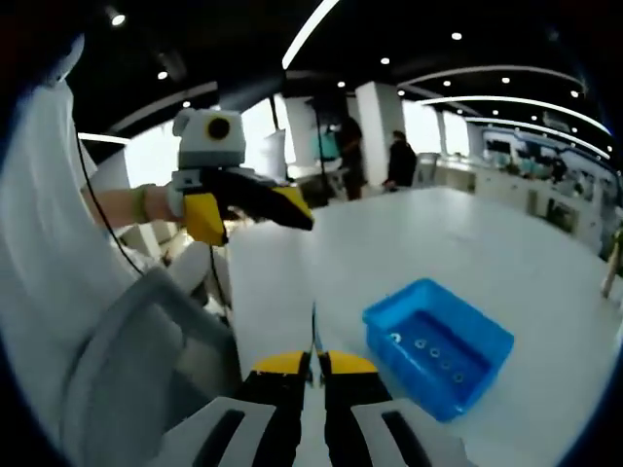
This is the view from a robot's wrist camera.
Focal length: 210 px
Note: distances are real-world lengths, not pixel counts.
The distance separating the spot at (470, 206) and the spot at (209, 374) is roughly 101 centimetres.
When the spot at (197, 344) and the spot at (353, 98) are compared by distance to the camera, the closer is the spot at (197, 344).
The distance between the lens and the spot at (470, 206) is 69 centimetres.
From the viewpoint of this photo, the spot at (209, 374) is 21 centimetres away.
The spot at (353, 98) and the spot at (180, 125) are 491 centimetres apart.
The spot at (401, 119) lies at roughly 328 centimetres from the camera.
